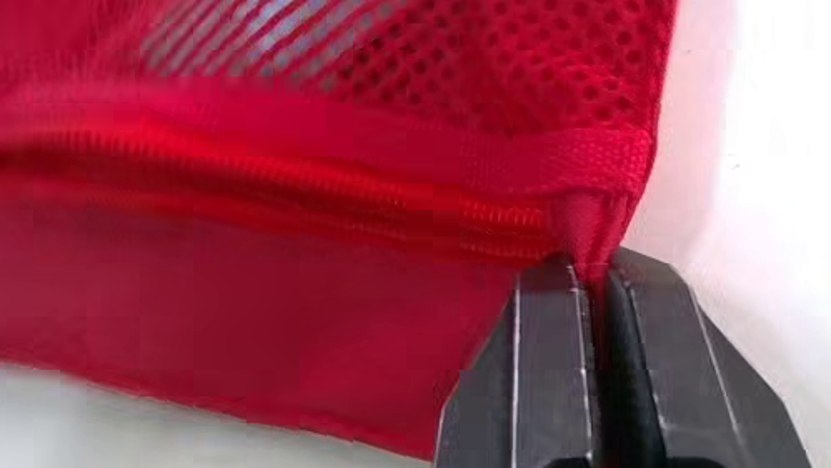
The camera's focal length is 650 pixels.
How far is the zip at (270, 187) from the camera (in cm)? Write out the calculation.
Real span ≈ 1.2 cm
Edge pixels: (265, 227), (275, 157)
Apparent span = √((275 - 265)² + (227 - 157)²) = 71 px
Distance = focal length × real span / apparent span = 650 × 1.2 / 71 = 11.0 cm
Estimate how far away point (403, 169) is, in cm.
10.3
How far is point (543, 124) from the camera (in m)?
0.099
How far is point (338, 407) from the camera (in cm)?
9.8
